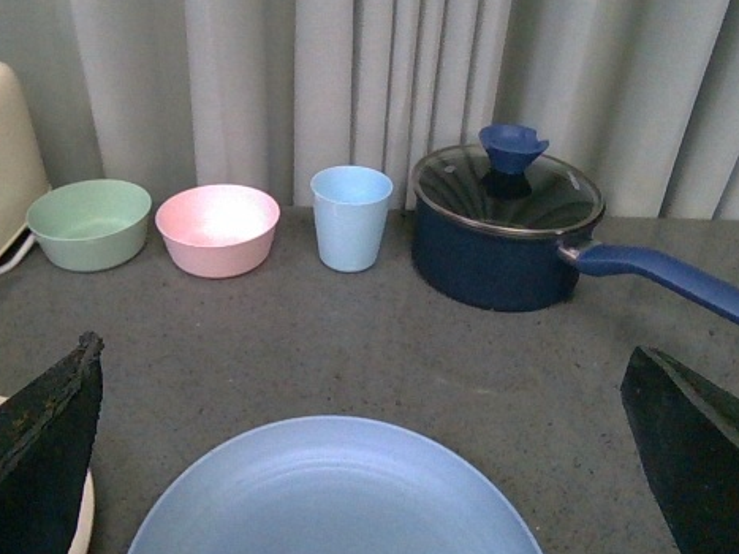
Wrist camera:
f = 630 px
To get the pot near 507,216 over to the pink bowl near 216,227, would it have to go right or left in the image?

left

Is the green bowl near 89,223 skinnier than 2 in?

no

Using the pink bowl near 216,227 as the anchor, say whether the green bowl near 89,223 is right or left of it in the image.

left

